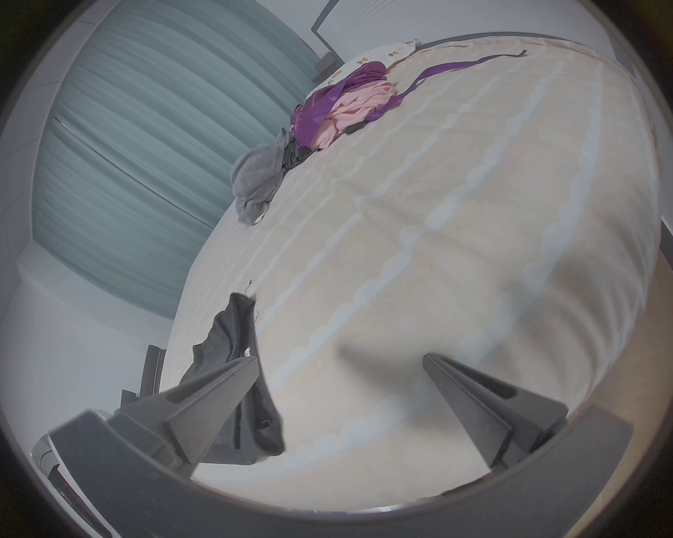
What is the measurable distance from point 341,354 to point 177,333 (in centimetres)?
92.7

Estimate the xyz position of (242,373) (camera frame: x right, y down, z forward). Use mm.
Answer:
(-45, 50, 74)

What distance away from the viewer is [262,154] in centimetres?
41.5

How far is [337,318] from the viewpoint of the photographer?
143 mm

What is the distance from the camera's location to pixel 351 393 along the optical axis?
0.107 m

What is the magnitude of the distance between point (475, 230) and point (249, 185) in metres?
0.463

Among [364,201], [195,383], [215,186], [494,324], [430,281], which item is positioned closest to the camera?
[195,383]

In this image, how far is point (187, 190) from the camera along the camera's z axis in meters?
1.200

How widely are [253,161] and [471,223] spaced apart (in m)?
0.503

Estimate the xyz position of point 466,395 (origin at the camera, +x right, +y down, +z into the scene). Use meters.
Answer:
(0.049, 0.048, 0.051)

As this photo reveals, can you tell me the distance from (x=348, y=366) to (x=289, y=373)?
6.6 centimetres

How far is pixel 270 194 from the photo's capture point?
432 millimetres

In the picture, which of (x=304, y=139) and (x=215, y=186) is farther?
(x=215, y=186)

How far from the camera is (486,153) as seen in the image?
0.112 m

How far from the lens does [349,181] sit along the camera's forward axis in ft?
0.725

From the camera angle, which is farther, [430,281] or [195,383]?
[430,281]

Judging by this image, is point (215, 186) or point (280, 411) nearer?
point (280, 411)

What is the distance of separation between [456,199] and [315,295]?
147mm

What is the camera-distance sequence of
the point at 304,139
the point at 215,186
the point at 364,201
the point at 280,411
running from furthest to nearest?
the point at 215,186 > the point at 304,139 > the point at 364,201 > the point at 280,411

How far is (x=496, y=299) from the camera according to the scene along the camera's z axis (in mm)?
78

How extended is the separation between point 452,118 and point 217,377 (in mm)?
308

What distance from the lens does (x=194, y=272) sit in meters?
0.959

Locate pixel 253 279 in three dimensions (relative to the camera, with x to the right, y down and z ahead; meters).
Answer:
(-0.134, 0.016, 0.282)
